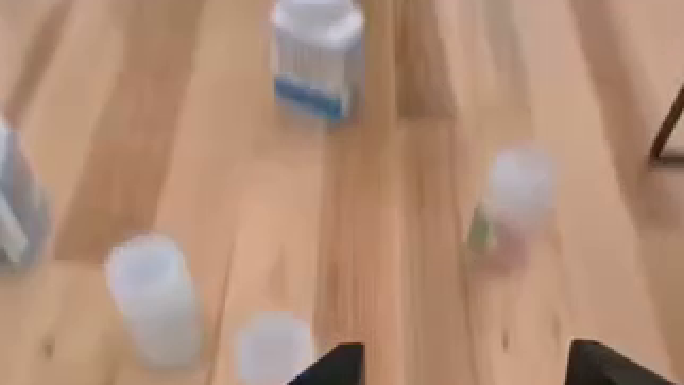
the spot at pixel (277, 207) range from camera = 38.5cm
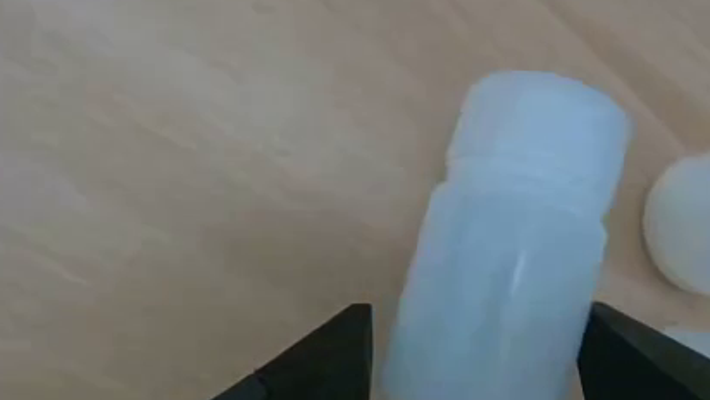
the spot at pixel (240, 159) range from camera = 11.2cm
